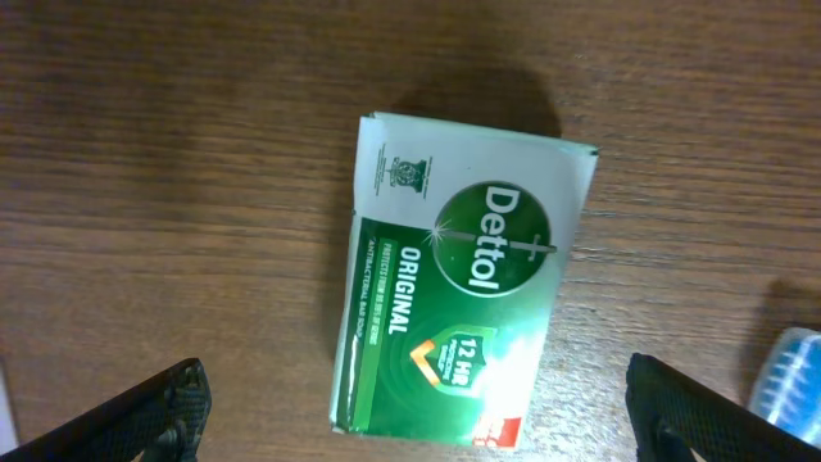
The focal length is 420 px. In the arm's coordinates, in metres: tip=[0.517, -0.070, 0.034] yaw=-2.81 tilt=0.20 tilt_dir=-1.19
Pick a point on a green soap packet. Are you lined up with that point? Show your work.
Green soap packet: at (471, 191)
Where the gripper would land: (406, 352)
Gap right in the image: about 0.016 m
Gap up in the image: about 0.042 m
Image right, in the arm's axes = (cos(yaw), sin(yaw)) = (cos(-2.81), sin(-2.81)) = (-0.946, -0.326)
Image up, in the arm's axes = (-sin(yaw), cos(yaw)) = (0.326, -0.946)
Move = gap right * image right + gap up * image up = 0.016 * (-0.946, -0.326) + 0.042 * (0.326, -0.946) = (-0.001, -0.045) m
New position = tip + move = (0.517, -0.070) + (-0.001, -0.045) = (0.516, -0.115) m
Distance to move = sqrt((-0.001)^2 + (-0.045)^2) = 0.045 m
Lined up (within 0.02 m)? 0.045 >= 0.02, so no
